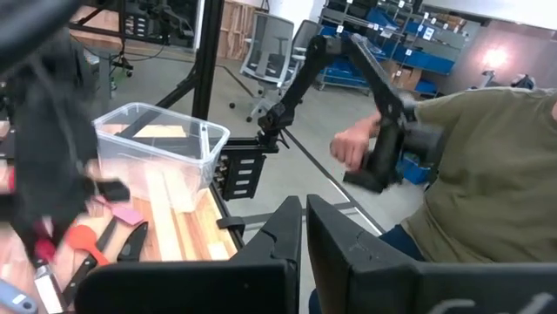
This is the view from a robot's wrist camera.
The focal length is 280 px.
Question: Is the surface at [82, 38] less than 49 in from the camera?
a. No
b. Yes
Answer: a.

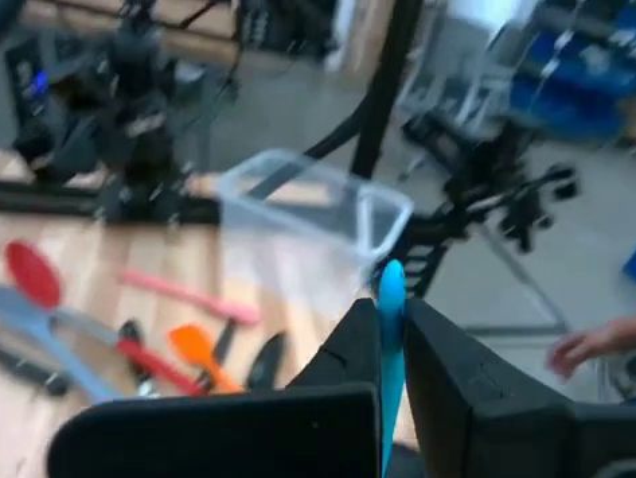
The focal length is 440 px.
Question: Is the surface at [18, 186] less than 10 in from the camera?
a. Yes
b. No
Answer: b.

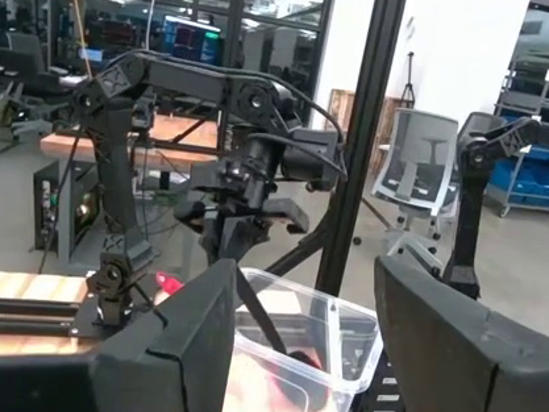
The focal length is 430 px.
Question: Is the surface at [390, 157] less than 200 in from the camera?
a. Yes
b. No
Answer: a.

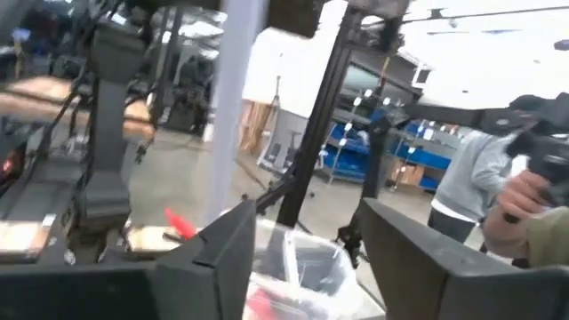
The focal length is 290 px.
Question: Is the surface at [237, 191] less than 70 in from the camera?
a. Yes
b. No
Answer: b.

